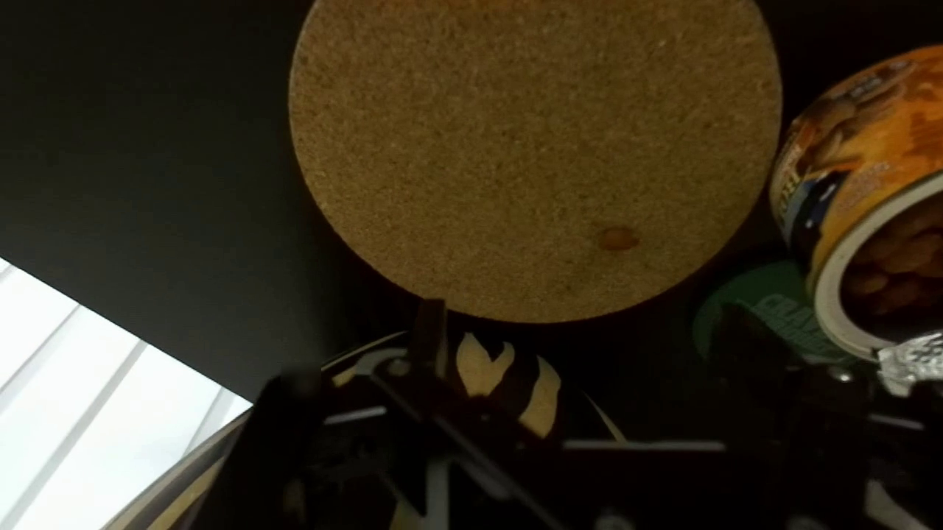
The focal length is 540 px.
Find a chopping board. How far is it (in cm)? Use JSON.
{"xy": [530, 140], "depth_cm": 19.8}
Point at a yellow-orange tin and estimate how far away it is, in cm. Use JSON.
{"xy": [868, 162], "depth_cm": 15.0}
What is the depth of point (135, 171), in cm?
24.2
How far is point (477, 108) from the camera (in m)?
0.191
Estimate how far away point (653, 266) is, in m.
0.231
